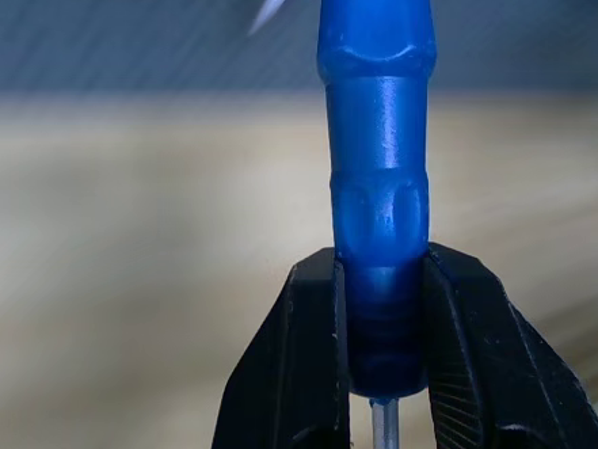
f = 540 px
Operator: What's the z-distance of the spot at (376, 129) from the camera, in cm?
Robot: About 8.9cm from the camera.
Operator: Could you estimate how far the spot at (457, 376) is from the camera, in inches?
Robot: Approximately 2.7in.
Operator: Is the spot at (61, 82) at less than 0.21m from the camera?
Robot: no
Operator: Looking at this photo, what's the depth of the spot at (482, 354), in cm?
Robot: The camera is 6.6cm from the spot at (482, 354).
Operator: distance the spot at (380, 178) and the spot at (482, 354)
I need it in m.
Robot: roughly 0.035m
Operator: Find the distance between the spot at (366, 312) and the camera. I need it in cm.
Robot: The camera is 9.1cm from the spot at (366, 312).
